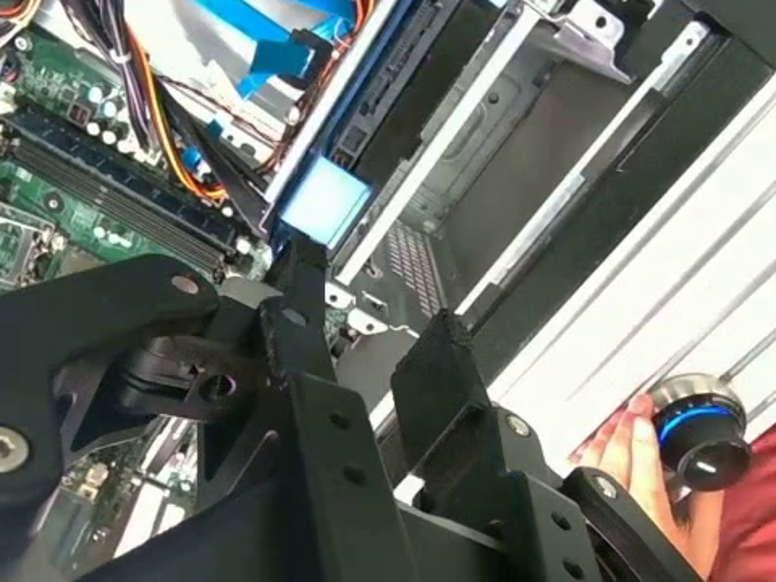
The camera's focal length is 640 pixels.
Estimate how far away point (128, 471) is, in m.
0.405
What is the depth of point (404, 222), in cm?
37.3
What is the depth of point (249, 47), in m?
0.340
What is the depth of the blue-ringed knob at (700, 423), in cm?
41.6
